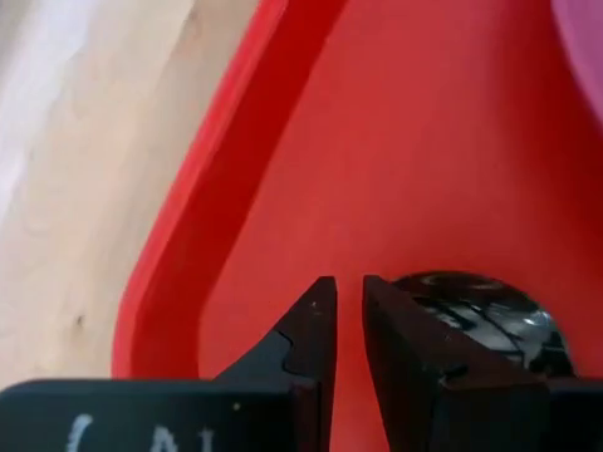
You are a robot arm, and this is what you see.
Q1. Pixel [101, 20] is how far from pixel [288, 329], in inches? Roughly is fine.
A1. 7 in

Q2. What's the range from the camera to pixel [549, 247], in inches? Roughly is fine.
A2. 5 in

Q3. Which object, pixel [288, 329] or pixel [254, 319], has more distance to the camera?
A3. pixel [254, 319]

